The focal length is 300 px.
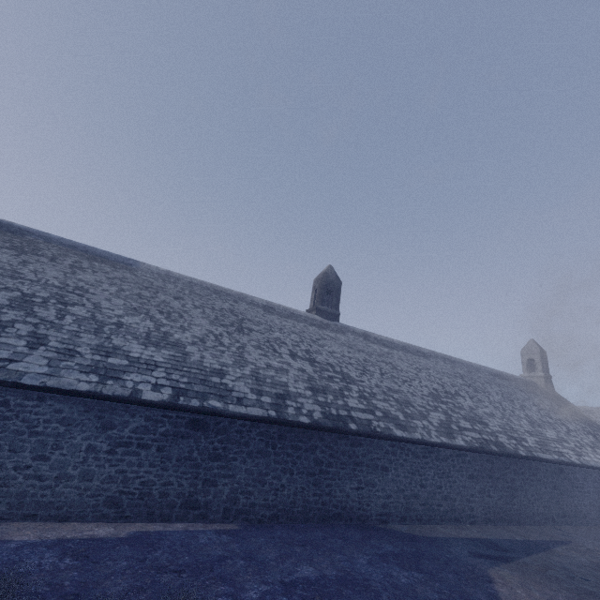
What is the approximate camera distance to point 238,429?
920 cm

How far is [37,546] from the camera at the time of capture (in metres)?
5.86

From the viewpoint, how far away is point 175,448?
8.34 meters

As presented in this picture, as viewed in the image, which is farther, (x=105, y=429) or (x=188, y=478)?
(x=188, y=478)

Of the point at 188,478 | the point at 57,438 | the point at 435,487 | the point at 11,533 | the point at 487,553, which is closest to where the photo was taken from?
the point at 11,533

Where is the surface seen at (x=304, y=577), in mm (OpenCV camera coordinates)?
(88, 5773, 6230)

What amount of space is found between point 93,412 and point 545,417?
25746 mm

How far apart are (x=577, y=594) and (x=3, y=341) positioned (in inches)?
629

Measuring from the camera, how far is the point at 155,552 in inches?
248

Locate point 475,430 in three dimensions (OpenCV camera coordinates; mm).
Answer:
(8533, 6348, 14562)

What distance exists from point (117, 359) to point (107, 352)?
0.43 metres

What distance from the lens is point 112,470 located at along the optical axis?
762 centimetres

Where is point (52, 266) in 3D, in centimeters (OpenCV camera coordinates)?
(-963, -129, 1166)

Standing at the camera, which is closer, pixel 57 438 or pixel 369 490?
pixel 57 438

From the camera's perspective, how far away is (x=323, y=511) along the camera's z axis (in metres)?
9.70

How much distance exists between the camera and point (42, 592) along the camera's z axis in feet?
15.2

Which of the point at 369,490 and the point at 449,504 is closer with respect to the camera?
the point at 369,490

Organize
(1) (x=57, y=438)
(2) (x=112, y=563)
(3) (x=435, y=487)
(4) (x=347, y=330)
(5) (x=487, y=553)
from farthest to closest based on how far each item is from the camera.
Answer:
1. (4) (x=347, y=330)
2. (3) (x=435, y=487)
3. (5) (x=487, y=553)
4. (1) (x=57, y=438)
5. (2) (x=112, y=563)

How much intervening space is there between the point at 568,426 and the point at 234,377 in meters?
24.1

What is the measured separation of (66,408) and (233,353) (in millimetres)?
5356

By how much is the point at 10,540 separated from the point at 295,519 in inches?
268

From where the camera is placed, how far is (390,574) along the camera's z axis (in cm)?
698

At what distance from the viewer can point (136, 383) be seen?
8516 millimetres
